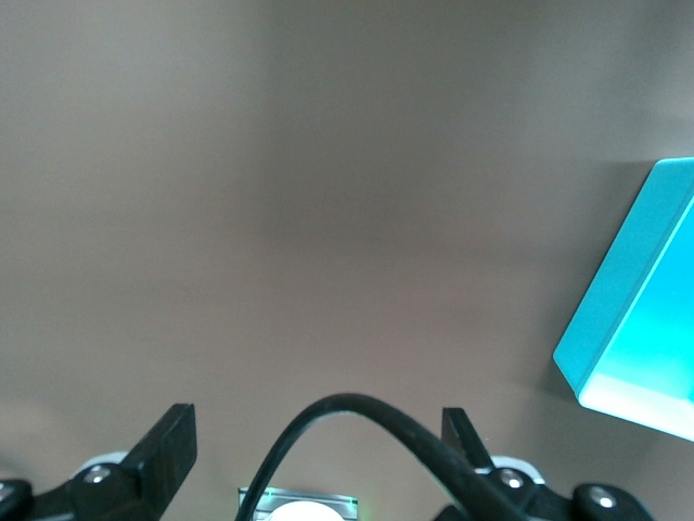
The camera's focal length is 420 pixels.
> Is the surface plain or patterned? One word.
Plain
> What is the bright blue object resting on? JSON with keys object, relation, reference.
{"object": "bright blue box-like object", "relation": "on", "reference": "greyish-brown surface"}
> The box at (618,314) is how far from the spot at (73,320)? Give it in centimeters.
72.6 cm
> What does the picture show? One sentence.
A bright cyan box-like object is partly in view at the right on a greyish-brown surface, with black gripper parts and a curved black cable along the bottom edge.
